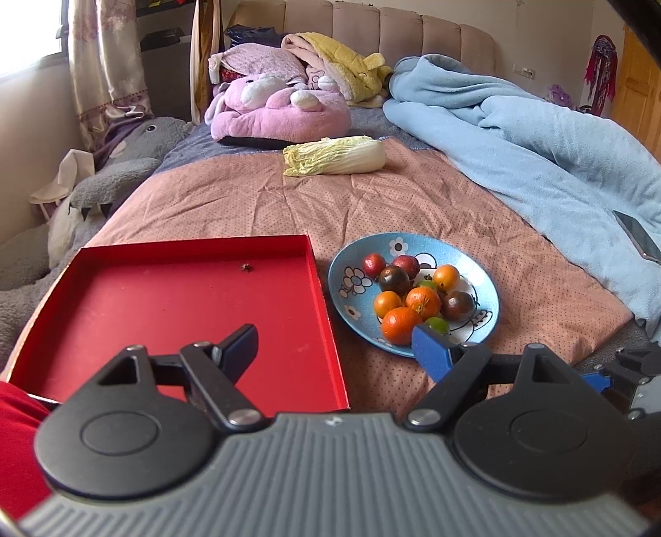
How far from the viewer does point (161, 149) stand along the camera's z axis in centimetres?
110.0

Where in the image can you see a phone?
[638,240]

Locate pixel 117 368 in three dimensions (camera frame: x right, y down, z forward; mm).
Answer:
(-70, 37, 75)

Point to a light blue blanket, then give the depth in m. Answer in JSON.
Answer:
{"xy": [537, 157], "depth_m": 0.513}

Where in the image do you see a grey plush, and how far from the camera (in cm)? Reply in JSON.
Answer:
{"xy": [103, 182], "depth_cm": 73.0}

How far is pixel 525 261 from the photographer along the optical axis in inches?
15.42

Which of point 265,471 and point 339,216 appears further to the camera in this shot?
point 339,216

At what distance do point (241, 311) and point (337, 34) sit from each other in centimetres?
196.2

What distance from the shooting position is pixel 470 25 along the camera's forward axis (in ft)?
5.53

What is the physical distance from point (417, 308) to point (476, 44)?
2.36m

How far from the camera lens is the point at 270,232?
443 mm

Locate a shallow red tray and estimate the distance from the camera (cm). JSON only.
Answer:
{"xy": [165, 298], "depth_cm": 31.9}

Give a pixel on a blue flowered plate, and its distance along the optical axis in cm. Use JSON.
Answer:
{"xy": [355, 264], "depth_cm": 38.8}

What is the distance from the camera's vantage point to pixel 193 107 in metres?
1.31

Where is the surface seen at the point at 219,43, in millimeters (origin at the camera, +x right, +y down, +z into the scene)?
(-574, -1050, 1185)

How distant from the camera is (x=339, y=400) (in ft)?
0.76

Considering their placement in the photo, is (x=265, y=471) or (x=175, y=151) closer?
(x=265, y=471)

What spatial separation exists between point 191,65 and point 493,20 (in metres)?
2.22

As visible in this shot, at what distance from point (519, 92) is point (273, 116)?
66.2 centimetres

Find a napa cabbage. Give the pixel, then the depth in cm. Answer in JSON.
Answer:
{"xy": [335, 156], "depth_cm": 59.0}

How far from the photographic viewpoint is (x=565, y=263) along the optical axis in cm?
40.5

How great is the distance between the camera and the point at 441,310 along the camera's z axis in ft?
1.06

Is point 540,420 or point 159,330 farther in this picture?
point 159,330
